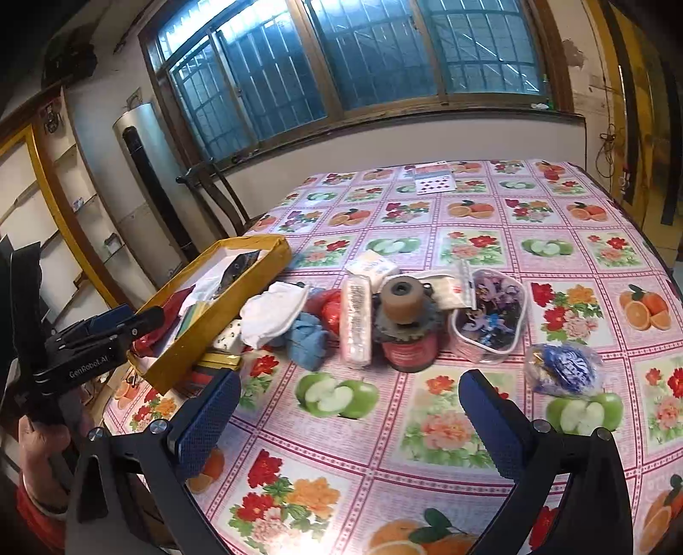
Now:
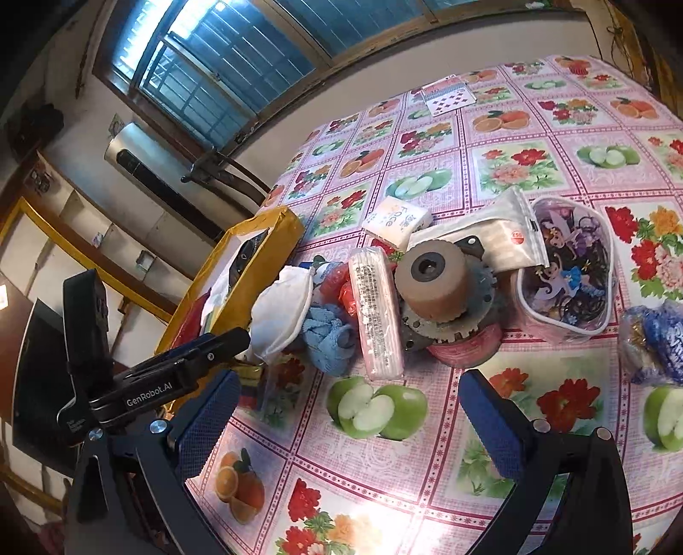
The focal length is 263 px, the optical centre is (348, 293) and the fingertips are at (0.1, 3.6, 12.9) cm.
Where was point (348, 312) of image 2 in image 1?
[328, 322]
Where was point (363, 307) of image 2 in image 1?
[350, 311]
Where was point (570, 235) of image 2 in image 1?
[495, 295]
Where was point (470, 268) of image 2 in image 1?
[424, 299]
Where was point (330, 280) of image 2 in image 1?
[316, 299]
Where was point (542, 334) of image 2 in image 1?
[467, 354]
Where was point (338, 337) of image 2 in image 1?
[319, 337]
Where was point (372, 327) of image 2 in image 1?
[354, 325]
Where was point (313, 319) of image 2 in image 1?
[302, 320]
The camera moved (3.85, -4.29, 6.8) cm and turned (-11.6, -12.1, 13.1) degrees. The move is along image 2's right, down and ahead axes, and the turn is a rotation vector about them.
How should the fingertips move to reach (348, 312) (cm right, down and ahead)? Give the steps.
Match in image 1: (328, 322)
Lens distortion: small
With the camera's turn undone = (328, 322) rotated by (11.6, 12.1, -13.1) degrees = (385, 266)
Shift in y = 266 − 312 = -46 px
Pixels from centre = 266 − 293 = -27 px
Depth = (focal length × move down − pixels from centre × move ahead) ÷ shift = (263 × (-4.29) − (-27) × 6.8) ÷ (-46) = (-1128.27 − (-183.6)) ÷ (-46) = -944.67 ÷ (-46) = 20.5 cm
Right of the camera = (x − centre x) × depth ÷ focal length = (348 − 348) × 20.5 ÷ 263 = 0.0 cm
Down from the camera = (y − centre y) × depth ÷ focal length = (312 − 293) × 20.5 ÷ 263 = 1.5 cm
Offset = (right, down, depth) − fingertips = (0.0, 1.5, 20.5) − (0.1, 3.6, 12.9) = (-0.1, -2.1, 7.6) cm
Between the fingers? no
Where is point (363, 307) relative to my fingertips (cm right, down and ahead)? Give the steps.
Match in image 1: (350, 311)
Lens distortion: small
With the camera's turn undone = (350, 311) rotated by (11.6, 12.1, -13.1) degrees = (404, 250)
Shift in y = 250 − 307 = -57 px
Pixels from centre = 250 − 293 = -43 px
Depth = (focal length × move down − pixels from centre × move ahead) ÷ shift = (263 × (-4.29) − (-43) × 6.8) ÷ (-57) = (-1128.27 − (-292.4)) ÷ (-57) = -835.87 ÷ (-57) = 14.7 cm
Right of the camera = (x − centre x) × depth ÷ focal length = (363 − 348) × 14.7 ÷ 263 = 0.8 cm
Down from the camera = (y − centre y) × depth ÷ focal length = (307 − 293) × 14.7 ÷ 263 = 0.8 cm
Offset = (right, down, depth) − fingertips = (0.8, 0.8, 14.7) − (0.1, 3.6, 12.9) = (0.7, -2.8, 1.8) cm
Between the fingers? no
